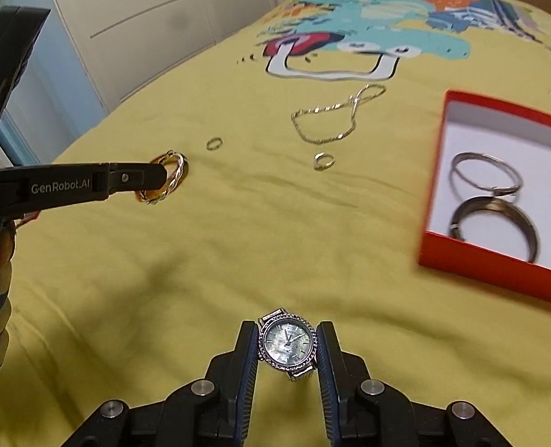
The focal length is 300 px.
the spot at column 106, row 67 observed depth (cm): 89
depth of the spot at column 316, row 287 (cm): 20
further back: the spot at column 439, row 366 or the spot at column 216, row 383: spot at column 439, row 366
